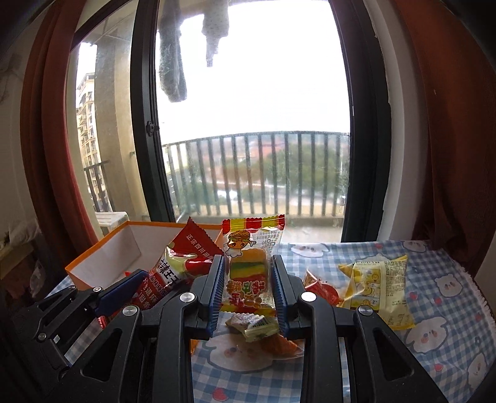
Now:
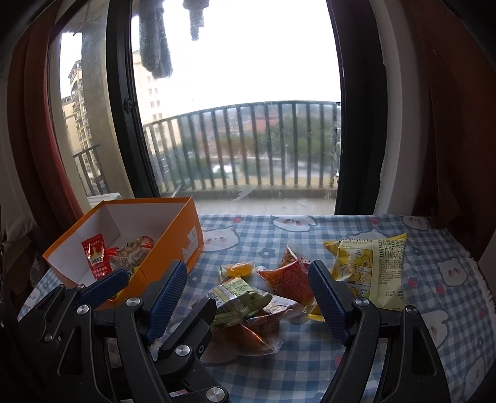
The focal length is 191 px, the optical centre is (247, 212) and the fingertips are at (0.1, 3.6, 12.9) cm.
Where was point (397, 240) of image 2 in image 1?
[399, 260]
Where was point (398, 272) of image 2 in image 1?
[401, 285]
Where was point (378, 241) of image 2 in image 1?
[384, 262]
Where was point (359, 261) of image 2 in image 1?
[370, 279]
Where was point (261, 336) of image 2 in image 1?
[295, 343]
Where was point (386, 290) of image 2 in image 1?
[392, 300]
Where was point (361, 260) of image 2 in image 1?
[372, 278]
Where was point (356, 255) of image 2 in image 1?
[367, 274]
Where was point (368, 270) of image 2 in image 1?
[377, 286]
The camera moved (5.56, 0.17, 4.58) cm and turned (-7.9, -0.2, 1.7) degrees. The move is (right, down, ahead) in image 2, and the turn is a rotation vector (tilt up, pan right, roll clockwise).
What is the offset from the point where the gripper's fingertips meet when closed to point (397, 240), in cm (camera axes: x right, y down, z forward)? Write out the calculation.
Same point in image 1: (399, 260)
Lens distortion: too large to triangulate
Estimated depth ~ 23.4 cm
Right of the camera ~ 24.0 cm
Down from the camera ~ 4.3 cm
From the fingertips = (right, down, depth) - fingertips = (24.0, 4.3, 23.4) - (0.1, 3.6, 12.9) = (23.9, 0.7, 10.5) cm
Between the fingers? no
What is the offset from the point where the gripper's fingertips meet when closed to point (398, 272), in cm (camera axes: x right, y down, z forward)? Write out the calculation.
Same point in image 1: (401, 285)
Lens distortion: too large to triangulate
Estimated depth ~ 18.6 cm
Right of the camera ~ 20.1 cm
Down from the camera ~ 7.9 cm
From the fingertips = (right, down, depth) - fingertips = (20.1, 7.9, 18.6) - (0.1, 3.6, 12.9) = (20.0, 4.3, 5.7) cm
Between the fingers? no
